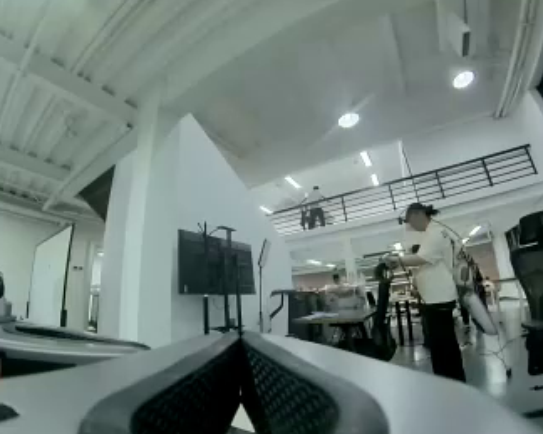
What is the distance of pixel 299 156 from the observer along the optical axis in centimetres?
741.3

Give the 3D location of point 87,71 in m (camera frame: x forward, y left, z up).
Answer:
(1.450, 1.374, 1.115)

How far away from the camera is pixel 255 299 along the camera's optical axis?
3391 millimetres

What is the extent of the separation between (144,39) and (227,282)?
2.44m

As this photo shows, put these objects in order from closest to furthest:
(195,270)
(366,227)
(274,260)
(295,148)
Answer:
(195,270) < (274,260) < (366,227) < (295,148)

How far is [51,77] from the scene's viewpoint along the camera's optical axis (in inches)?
49.16

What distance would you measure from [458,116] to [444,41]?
2334 mm

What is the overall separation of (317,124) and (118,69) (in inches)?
230.60

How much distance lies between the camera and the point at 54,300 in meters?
1.24

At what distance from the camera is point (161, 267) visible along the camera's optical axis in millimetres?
1426

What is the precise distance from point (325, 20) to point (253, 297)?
10.253ft

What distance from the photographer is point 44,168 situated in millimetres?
2312

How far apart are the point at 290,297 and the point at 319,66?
182.74 inches

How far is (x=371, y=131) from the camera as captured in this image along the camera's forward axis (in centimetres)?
654.4

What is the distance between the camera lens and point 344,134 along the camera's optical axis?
688.2 centimetres

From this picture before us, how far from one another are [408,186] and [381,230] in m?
1.50

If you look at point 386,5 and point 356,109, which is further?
point 356,109

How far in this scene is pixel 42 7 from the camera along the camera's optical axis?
33.33 inches

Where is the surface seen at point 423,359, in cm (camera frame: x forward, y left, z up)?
(265.6, -187.5, -172.9)

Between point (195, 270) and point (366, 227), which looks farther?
point (366, 227)

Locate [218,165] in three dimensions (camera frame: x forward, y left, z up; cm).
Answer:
(366.4, 78.6, 78.1)

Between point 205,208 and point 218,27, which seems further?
point 205,208

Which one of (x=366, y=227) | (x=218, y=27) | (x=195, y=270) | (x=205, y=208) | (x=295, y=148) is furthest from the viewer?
(x=295, y=148)
